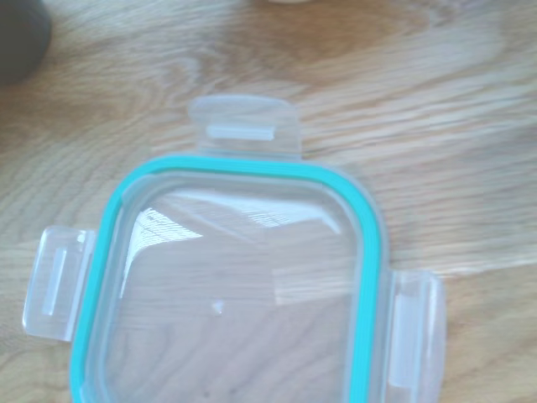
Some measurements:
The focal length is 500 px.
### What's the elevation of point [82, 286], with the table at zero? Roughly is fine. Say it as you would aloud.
zero centimetres

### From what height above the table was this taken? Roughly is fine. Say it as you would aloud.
twenty centimetres

